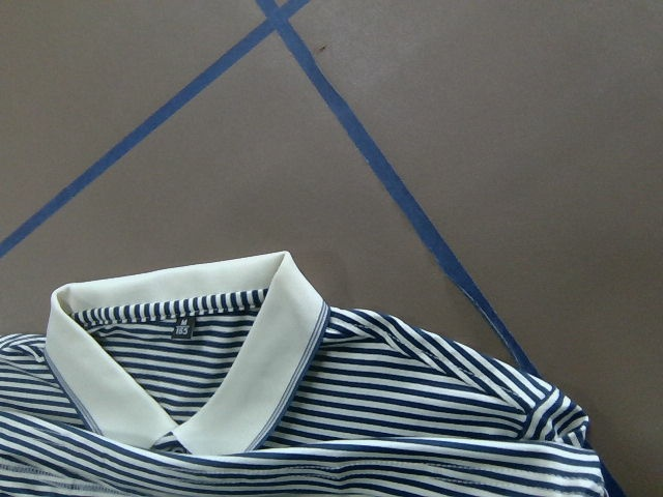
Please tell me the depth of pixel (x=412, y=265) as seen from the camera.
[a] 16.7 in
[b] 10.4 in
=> [b]
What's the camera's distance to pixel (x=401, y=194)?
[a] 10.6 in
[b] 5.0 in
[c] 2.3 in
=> [a]
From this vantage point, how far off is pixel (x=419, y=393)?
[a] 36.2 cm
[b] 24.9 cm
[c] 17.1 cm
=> [b]
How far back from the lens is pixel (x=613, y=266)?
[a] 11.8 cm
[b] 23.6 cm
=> [b]
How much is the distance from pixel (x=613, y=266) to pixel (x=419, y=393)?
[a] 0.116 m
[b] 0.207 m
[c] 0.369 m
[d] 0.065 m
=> [a]
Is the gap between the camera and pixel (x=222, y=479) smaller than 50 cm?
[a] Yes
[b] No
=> [a]
